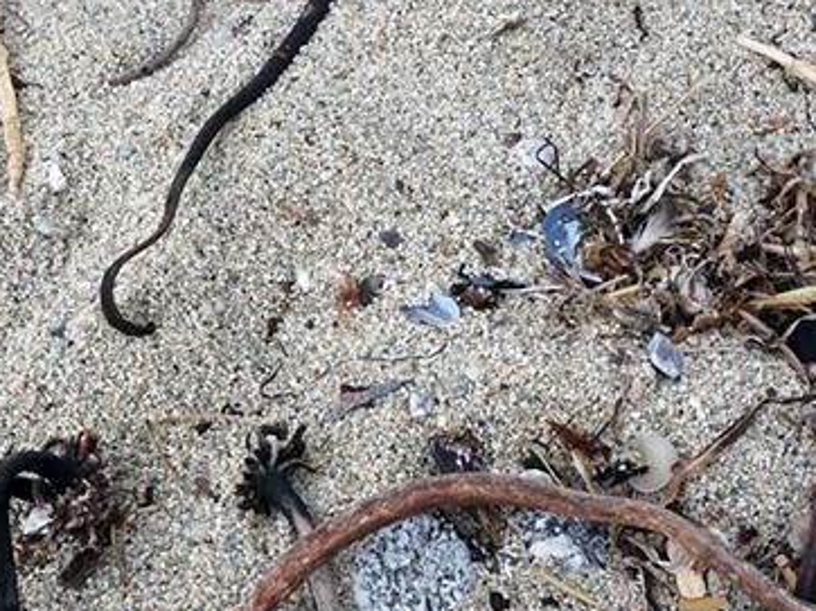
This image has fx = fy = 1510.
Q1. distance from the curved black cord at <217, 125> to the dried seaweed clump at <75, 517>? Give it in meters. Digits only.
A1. 0.144

